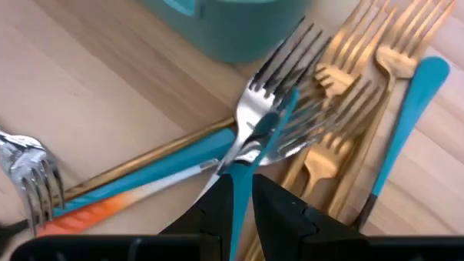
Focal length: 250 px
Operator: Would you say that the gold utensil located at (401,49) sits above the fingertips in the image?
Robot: yes
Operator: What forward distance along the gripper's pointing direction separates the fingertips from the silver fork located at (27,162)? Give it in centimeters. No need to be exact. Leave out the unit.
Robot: 3
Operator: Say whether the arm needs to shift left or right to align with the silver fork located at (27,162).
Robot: left
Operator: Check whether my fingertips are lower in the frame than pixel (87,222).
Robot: no
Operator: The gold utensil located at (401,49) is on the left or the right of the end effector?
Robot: right
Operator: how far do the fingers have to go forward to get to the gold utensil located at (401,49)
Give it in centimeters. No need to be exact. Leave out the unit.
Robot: 7
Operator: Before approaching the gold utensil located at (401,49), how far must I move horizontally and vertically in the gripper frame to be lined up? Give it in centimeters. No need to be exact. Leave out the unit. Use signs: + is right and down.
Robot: 10, -5
